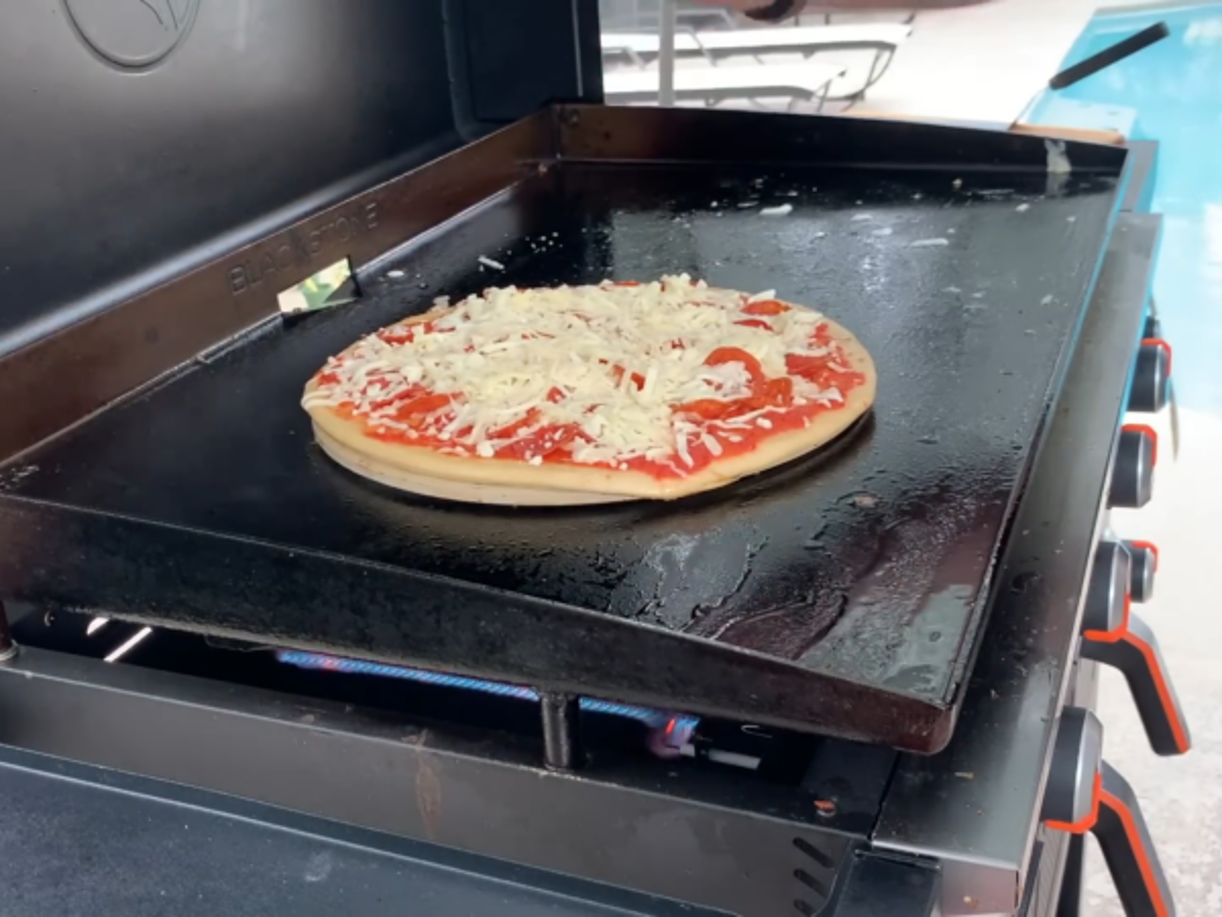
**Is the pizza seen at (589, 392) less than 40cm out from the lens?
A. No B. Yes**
A.

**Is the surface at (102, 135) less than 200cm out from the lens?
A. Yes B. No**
A.

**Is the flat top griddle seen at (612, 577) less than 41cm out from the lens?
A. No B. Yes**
A.

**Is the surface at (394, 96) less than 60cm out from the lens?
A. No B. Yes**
A.

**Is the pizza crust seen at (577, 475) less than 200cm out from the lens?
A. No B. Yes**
B.

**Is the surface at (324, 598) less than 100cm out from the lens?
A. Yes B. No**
A.

